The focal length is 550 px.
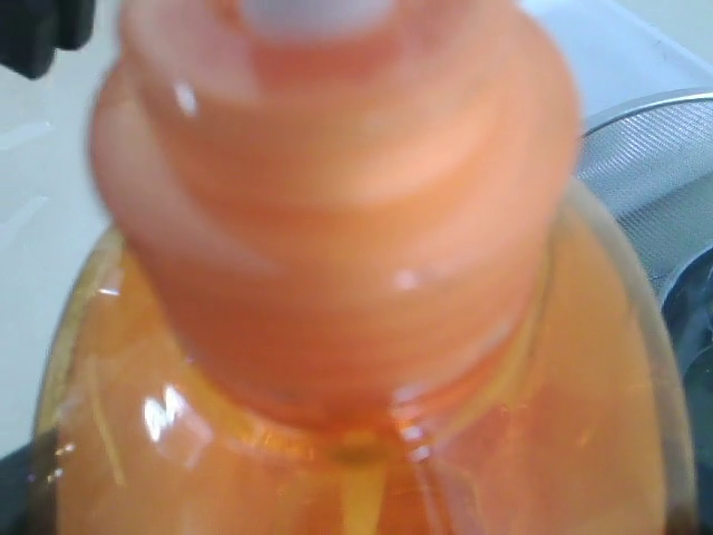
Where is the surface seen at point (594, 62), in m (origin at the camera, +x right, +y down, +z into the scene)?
(0.161, -0.122, 0.374)

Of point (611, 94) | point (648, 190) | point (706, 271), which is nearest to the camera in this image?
point (706, 271)

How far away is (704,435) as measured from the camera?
0.208 meters

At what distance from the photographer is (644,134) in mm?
247

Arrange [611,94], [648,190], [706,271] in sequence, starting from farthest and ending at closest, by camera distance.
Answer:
1. [611,94]
2. [648,190]
3. [706,271]

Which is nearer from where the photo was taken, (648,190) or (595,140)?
(595,140)

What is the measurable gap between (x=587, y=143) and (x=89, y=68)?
0.390 meters

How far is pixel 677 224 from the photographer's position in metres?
0.287

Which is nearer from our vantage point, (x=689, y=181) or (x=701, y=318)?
(x=701, y=318)

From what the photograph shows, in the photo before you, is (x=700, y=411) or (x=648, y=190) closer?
(x=700, y=411)

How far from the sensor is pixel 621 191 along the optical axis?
269 mm

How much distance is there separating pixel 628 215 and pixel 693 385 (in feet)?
0.328

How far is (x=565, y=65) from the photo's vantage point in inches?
15.49

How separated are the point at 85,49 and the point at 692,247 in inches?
18.34

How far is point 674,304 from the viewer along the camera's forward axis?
201 millimetres

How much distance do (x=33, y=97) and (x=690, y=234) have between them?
0.462 m

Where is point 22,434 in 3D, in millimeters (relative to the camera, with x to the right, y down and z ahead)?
(-164, 94, 275)

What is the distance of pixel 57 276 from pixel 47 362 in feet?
0.187

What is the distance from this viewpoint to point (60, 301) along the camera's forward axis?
31.9 cm

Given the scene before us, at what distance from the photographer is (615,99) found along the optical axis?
352 mm

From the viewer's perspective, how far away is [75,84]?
0.437 meters

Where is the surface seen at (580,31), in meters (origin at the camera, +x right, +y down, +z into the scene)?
(0.160, -0.151, 0.393)

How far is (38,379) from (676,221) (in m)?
0.343
